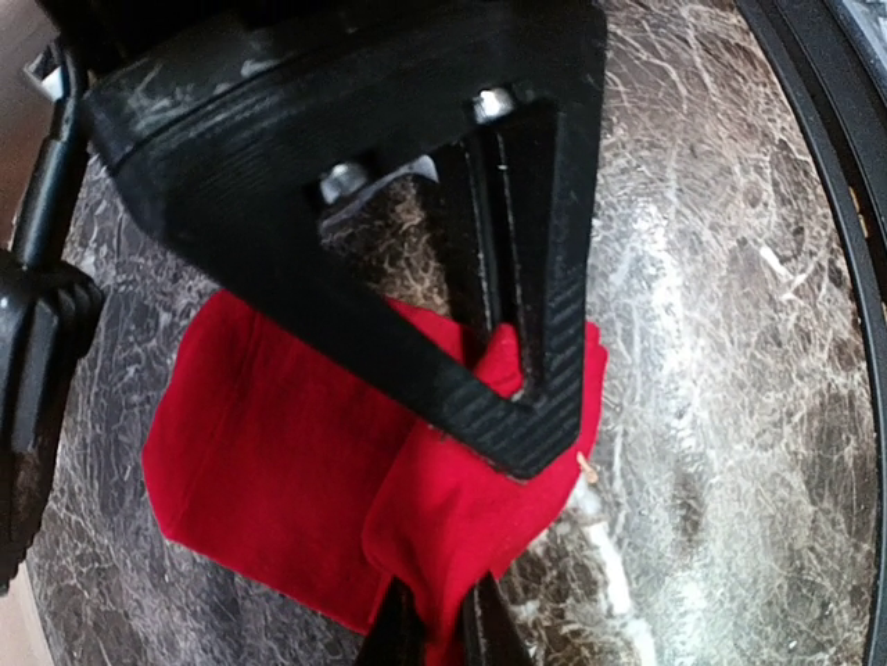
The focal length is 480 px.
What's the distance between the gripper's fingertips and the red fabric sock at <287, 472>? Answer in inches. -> roughly 1.8 inches
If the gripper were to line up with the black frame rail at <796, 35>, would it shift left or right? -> right
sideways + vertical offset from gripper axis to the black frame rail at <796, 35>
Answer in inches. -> right by 5.0 inches and up by 5.4 inches
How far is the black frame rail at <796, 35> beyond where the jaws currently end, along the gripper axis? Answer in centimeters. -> roughly 8.1 centimeters
